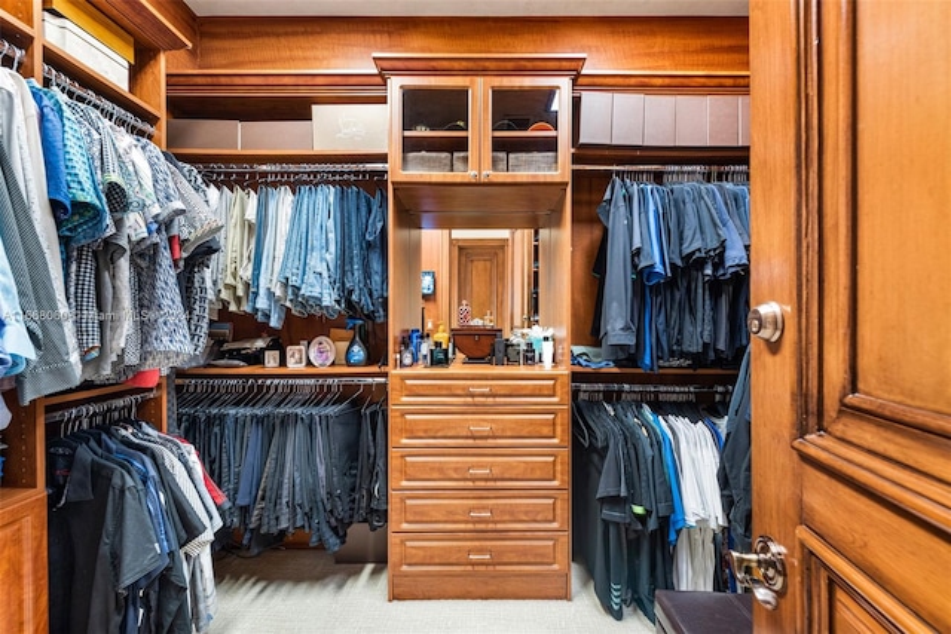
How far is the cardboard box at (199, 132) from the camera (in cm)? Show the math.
Endpoints: (167, 133), (240, 134)
True size ≈ 34.9 cm
Size in the image = sqrt((240 - 167)^2 + (134 - 133)^2) = 73 px
Focal length ≈ 440 px
Distance = focal length * true size / size in the image = 440 * 34.9 / 73 = 210.4 cm
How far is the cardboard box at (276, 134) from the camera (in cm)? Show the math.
Endpoints: (240, 136), (312, 135)
True size ≈ 34.8 cm
Size in the image = sqrt((312 - 240)^2 + (136 - 135)^2) = 72 px
Distance = focal length * true size / size in the image = 440 * 34.8 / 72 = 212.7 cm
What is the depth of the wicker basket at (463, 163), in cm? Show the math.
Endpoints: (452, 161), (508, 161)
True size ≈ 24.8 cm
Size in the image = 508 - 452 = 56 px
Distance = focal length * true size / size in the image = 440 * 24.8 / 56 = 194.9 cm
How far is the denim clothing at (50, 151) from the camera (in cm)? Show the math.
Endpoints: (35, 83), (60, 223)
True size ≈ 35.6 cm
Size in the image = sqrt((60 - 35)^2 + (223 - 83)^2) = 142 px
Distance = focal length * true size / size in the image = 440 * 35.6 / 142 = 110.3 cm
